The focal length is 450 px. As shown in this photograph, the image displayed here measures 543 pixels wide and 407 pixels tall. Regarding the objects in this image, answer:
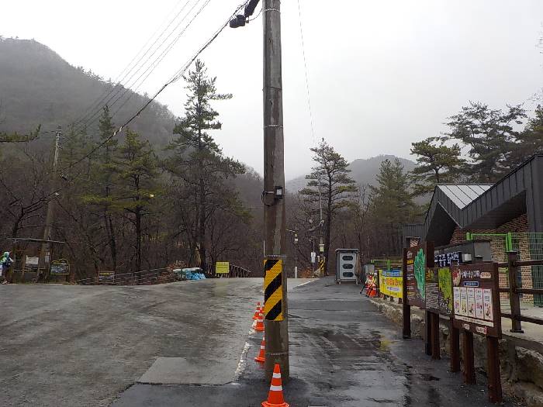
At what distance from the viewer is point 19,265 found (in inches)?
1017

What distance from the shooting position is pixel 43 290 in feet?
56.7

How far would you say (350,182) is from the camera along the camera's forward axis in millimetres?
54875

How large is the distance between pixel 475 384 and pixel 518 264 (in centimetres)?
189

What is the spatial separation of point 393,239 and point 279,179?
58565mm

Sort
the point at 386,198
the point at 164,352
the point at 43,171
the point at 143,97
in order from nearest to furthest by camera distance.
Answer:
the point at 164,352 < the point at 43,171 < the point at 386,198 < the point at 143,97

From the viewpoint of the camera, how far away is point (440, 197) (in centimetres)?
2106

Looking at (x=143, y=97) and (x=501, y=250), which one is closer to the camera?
(x=501, y=250)

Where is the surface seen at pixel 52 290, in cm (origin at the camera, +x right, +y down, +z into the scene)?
(-846, 335, 1747)

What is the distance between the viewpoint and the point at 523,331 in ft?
22.0

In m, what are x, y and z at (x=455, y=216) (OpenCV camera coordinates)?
(7.68, 0.55, 18.88)

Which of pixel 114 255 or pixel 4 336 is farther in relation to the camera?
pixel 114 255

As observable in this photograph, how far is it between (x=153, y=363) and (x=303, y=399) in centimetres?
285

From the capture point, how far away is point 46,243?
88.1ft

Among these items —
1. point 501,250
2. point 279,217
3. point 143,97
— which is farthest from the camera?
point 143,97

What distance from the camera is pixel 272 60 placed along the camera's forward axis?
743cm

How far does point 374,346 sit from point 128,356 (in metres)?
5.17

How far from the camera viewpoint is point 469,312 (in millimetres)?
6469

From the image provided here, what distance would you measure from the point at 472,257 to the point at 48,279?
26.6 metres

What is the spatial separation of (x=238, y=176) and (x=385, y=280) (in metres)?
54.7

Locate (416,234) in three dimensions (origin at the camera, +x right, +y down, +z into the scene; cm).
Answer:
(894, 191, 2781)

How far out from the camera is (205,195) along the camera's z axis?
46219mm

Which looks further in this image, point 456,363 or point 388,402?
point 456,363
